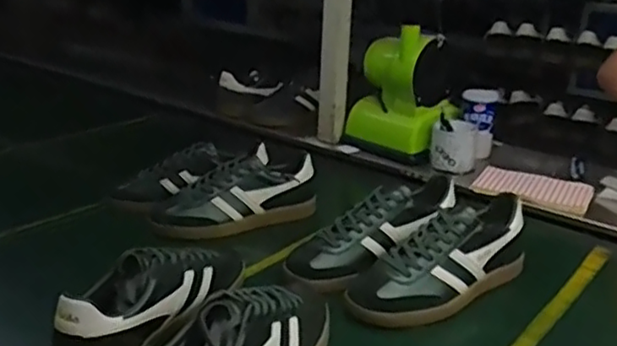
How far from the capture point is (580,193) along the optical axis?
3.553 ft

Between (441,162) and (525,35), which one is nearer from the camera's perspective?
(441,162)

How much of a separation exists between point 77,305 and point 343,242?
35.5cm

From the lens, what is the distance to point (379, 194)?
2.904ft

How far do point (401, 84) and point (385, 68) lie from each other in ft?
0.17

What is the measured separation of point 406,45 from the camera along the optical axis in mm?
1170

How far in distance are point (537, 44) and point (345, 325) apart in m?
1.36

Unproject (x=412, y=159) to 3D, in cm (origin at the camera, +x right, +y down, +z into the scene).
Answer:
(19.3, -2.4, 119.3)

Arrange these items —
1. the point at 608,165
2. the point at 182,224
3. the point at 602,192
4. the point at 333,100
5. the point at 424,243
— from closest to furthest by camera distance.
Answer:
the point at 424,243 < the point at 182,224 < the point at 602,192 < the point at 333,100 < the point at 608,165

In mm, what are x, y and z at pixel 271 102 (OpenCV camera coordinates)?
(-81, -155, 1420)

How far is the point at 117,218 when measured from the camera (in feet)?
3.46

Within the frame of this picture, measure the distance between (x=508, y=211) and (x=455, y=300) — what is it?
159 millimetres

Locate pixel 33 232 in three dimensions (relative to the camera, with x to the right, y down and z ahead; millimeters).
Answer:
(-413, 89, 967)

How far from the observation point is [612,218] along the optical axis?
1.04m

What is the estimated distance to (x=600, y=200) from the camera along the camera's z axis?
1063 mm

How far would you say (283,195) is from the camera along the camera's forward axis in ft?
3.29

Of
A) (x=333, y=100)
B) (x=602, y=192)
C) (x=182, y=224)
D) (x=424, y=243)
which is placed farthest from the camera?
(x=333, y=100)

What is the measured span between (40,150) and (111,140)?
194 millimetres

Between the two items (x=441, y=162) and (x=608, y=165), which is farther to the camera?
(x=608, y=165)

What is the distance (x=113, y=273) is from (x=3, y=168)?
70.0 centimetres

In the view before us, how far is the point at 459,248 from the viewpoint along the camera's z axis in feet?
2.63

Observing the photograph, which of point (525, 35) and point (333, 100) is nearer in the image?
point (333, 100)

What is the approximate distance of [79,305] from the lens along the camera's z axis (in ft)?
1.97
